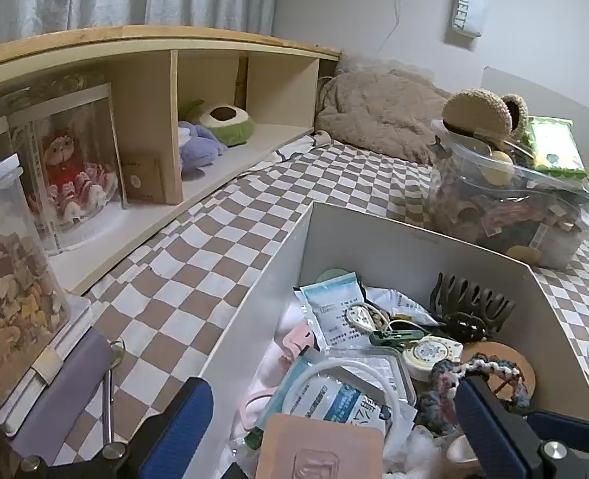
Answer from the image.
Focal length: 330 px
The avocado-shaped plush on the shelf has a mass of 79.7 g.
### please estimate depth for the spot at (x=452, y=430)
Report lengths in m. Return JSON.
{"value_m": 0.183}

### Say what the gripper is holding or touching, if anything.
nothing clearly held

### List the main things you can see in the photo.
open box of small items, checked bedding, wooden shelf, plush toys, clear containers, brown fluffy cushion

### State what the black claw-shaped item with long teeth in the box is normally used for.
It looks like a hair claw clip, which is used to hold hair in place.

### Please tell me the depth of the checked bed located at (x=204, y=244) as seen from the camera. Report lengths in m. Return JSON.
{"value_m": 0.463}

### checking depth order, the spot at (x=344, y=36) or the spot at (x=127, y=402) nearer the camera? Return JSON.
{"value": "spot at (x=127, y=402)"}

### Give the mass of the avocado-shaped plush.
79.7 g

